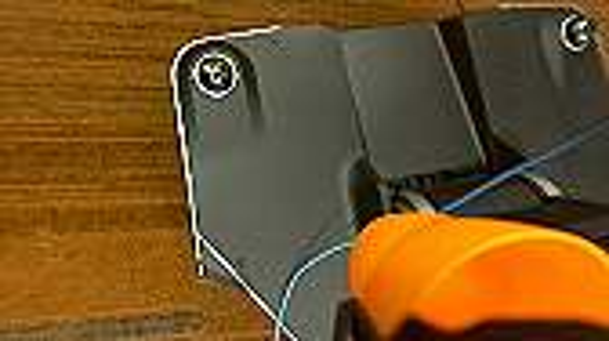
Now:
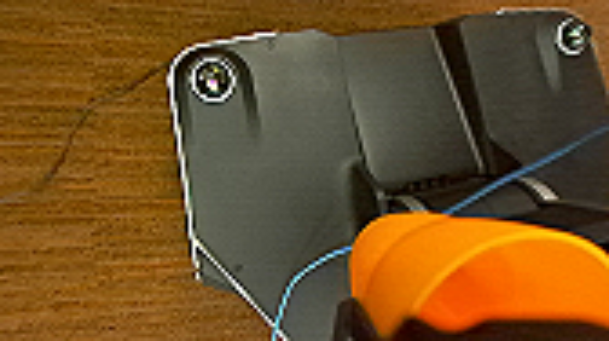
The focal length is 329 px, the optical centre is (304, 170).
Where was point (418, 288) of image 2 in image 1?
on the gripper
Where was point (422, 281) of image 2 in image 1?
on the gripper
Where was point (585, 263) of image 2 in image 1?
on the gripper
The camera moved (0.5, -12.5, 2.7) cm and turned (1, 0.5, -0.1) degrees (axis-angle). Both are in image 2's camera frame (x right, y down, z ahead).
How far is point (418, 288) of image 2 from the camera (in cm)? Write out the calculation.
Match in image 1: it moves with the camera, so can't triangulate
Depth by eye ≈ 10.7 cm
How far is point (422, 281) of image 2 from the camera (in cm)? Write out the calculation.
Match in image 1: it moves with the camera, so can't triangulate
Depth by eye ≈ 10.8 cm
